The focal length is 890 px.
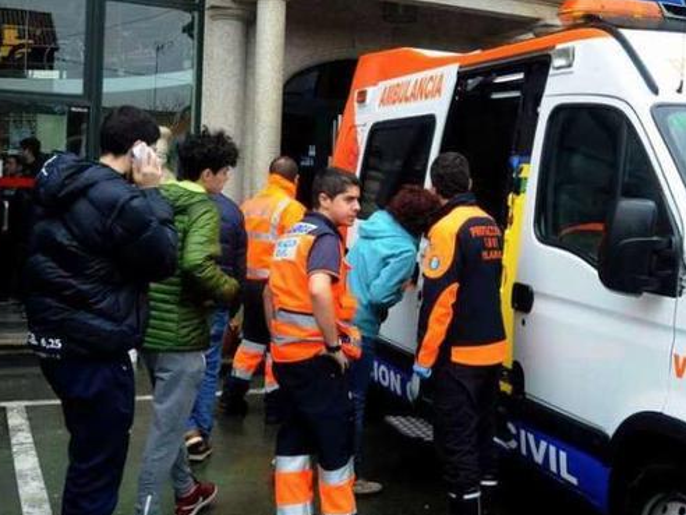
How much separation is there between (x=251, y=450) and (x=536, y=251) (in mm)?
2434

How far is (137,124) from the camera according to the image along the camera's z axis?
3375mm

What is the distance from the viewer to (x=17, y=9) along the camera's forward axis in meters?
8.70

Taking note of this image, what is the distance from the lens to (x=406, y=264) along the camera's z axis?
427 cm

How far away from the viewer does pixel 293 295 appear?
3.83 metres

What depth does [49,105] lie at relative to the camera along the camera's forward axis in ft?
28.9

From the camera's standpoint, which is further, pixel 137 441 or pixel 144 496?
pixel 137 441

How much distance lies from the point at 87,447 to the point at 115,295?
58 cm

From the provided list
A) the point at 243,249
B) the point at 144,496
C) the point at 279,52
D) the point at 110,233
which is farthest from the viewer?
the point at 279,52

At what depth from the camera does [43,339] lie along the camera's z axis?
3.19 metres

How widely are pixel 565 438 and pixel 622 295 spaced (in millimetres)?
723

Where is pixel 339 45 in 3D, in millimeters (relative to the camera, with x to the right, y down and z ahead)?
(-38, -2349, 9858)

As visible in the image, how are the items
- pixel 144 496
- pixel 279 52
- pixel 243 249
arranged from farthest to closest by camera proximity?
pixel 279 52, pixel 243 249, pixel 144 496

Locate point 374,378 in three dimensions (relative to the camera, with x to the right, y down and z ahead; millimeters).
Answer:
(197, 759, 5601)

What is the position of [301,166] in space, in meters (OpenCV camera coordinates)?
(-0.47, -1.05, 10.28)

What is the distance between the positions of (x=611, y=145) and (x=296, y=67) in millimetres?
6462

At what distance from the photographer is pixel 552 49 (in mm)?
4148

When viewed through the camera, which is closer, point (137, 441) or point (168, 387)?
point (168, 387)

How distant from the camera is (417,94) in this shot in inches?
213

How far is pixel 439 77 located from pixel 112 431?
2.87 metres

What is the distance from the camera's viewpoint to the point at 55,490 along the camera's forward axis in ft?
15.9

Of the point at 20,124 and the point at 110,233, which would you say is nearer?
the point at 110,233

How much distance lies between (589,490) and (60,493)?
276 cm
